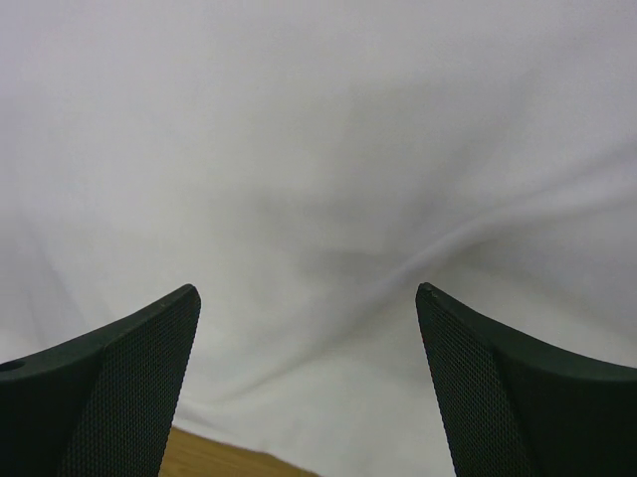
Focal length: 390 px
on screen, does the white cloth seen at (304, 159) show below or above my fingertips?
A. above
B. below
A. above
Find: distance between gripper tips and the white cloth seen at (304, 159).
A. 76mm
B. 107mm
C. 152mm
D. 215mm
A. 76mm
